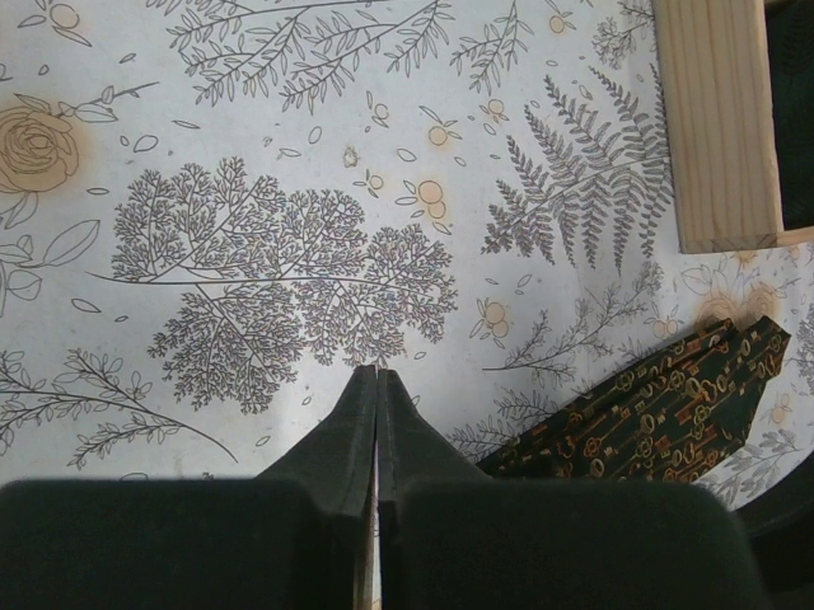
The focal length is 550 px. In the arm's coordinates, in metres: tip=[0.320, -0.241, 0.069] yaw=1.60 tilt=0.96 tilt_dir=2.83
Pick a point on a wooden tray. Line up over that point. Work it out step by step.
Wooden tray: at (709, 31)
Spot straight below the gripper: (309, 362)
Gap right in the picture ≈ 0.187 m
Gap up in the picture ≈ 0.154 m
Picture right, in the arm's axes = (cos(yaw), sin(yaw)) = (cos(1.60), sin(1.60)) = (-0.029, 1.000)
Picture up, in the arm's axes = (-sin(yaw), cos(yaw)) = (-1.000, -0.029)
Move = gap right × picture right + gap up × picture up = 0.187 × (-0.029, 1.000) + 0.154 × (-1.000, -0.029) = (-0.159, 0.183) m
Target = tip + move = (0.320, -0.241) + (-0.159, 0.183) = (0.161, -0.058) m
Distance to move = √((-0.159)² + 0.183²) = 0.242 m
Lined up to begin with (within 0.02 m)? 0.242 ≥ 0.02, so no
